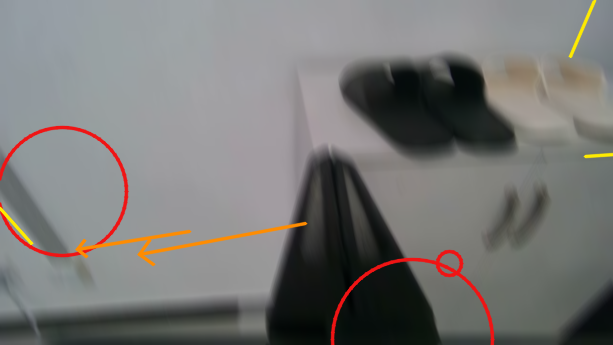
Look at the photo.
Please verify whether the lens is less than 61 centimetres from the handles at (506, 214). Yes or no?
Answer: yes
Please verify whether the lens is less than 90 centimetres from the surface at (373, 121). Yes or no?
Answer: yes
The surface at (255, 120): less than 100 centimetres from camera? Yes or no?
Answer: yes
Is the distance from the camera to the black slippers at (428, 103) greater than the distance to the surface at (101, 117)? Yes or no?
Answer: no
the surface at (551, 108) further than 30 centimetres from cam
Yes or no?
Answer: yes
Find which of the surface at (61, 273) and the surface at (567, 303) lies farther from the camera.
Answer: the surface at (61, 273)
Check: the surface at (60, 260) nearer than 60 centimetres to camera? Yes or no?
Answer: no
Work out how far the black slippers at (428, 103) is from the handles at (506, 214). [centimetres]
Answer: 17.9 centimetres
